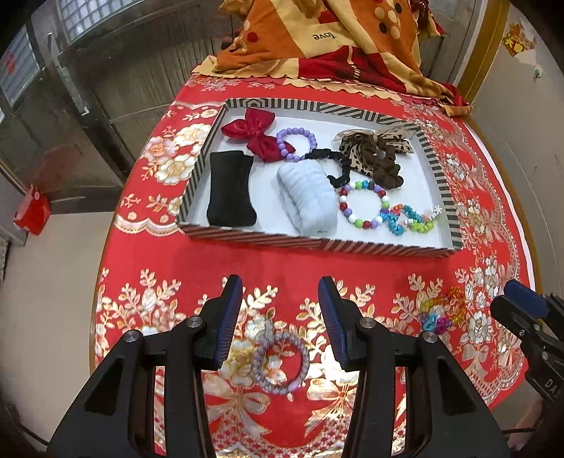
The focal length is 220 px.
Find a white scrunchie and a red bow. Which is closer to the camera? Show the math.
White scrunchie: at (310, 202), depth ~ 21.1 cm
Red bow: at (249, 129), depth ~ 27.8 cm
Compare the depths: 21.1 < 27.8
Closer to the camera: white scrunchie
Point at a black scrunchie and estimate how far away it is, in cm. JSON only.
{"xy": [324, 153], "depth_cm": 27.2}
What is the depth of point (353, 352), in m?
0.07
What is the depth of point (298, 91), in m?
0.37
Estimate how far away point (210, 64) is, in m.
0.42
